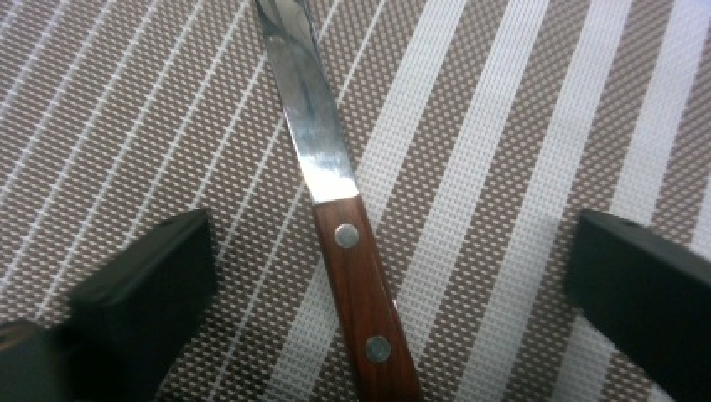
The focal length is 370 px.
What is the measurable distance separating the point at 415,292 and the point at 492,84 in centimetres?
6.2

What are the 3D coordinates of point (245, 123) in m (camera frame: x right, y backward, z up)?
(-0.031, -0.102, 0.022)

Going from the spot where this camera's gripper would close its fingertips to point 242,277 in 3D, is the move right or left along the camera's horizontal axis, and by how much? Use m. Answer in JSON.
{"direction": "left", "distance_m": 0.038}

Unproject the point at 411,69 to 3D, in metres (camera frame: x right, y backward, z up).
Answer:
(0.017, -0.105, 0.038)

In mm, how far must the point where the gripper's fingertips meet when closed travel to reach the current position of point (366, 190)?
18

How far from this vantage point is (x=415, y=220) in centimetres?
9.8

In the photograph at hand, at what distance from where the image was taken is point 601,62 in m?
0.10

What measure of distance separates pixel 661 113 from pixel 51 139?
173 mm

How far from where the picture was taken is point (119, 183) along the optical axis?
0.328 ft

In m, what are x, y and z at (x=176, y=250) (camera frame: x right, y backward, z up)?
(-0.035, -0.071, -0.010)

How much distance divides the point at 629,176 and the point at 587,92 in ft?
0.09

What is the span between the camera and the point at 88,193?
0.10m

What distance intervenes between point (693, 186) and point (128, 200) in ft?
0.51

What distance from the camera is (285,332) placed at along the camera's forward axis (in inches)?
3.68

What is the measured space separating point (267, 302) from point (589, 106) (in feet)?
0.34

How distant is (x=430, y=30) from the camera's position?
0.11 m

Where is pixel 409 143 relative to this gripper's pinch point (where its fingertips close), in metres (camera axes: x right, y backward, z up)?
(0.007, 0.011, 0.025)

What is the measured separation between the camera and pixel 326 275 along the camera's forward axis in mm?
96

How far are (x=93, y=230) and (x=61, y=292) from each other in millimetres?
18

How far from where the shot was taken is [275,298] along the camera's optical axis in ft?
0.31

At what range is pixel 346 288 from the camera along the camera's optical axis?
3.26 inches

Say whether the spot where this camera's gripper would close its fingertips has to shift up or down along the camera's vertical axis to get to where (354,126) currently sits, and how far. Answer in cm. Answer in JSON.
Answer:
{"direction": "up", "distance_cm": 2.9}
